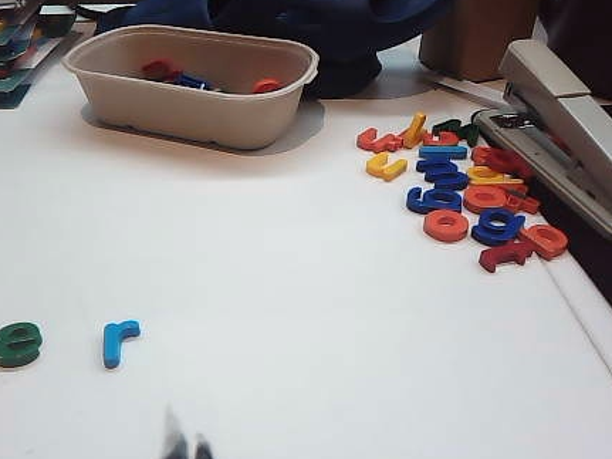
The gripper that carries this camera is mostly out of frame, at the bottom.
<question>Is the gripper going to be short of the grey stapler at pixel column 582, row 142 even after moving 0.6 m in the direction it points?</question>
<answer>Nope.</answer>
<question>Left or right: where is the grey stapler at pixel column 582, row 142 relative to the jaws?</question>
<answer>Right.</answer>
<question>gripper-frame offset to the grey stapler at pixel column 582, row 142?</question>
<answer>Right by 0.198 m, down by 0.086 m, forward by 0.284 m.</answer>
